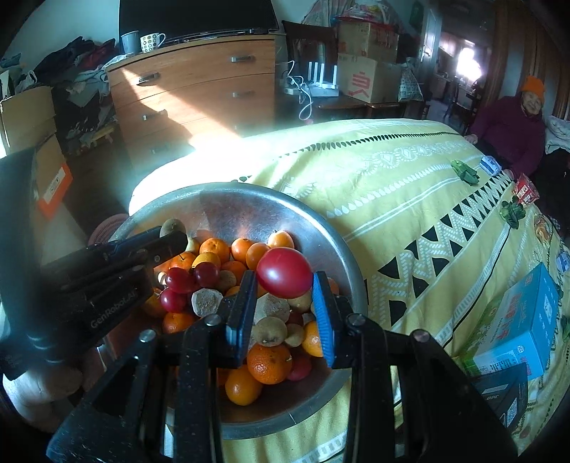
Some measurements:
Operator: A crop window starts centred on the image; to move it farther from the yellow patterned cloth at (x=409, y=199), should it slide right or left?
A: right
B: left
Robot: B
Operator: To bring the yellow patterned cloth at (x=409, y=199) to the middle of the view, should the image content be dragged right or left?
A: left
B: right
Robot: A
